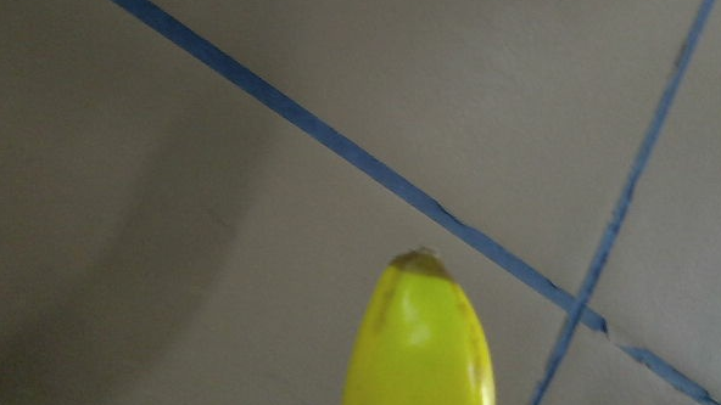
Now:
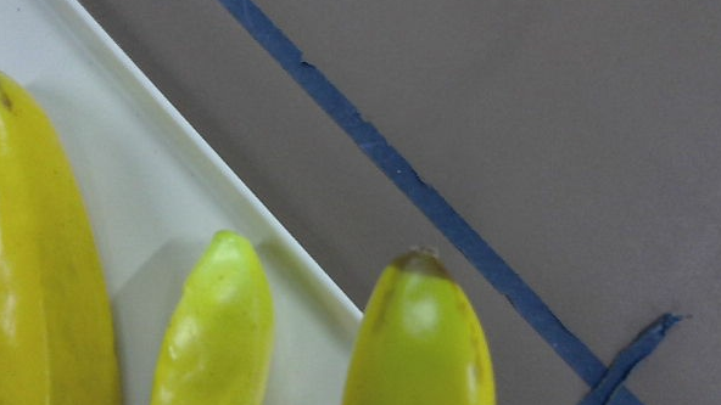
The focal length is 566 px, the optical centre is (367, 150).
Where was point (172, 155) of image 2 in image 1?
out of view
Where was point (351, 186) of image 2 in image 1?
out of view
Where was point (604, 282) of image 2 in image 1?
out of view
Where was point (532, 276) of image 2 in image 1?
out of view
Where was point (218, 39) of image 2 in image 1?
out of view
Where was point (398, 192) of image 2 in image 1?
out of view
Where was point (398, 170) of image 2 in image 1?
out of view
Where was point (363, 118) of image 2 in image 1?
out of view
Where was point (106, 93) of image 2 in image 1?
out of view
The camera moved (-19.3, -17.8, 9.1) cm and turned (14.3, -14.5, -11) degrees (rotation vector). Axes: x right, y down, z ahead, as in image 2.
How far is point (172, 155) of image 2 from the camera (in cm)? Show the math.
Match in image 1: out of view, so can't triangulate
Depth ≈ 20.3 cm
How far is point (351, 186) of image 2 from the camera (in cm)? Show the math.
Match in image 1: out of view, so can't triangulate
Depth ≈ 21.1 cm
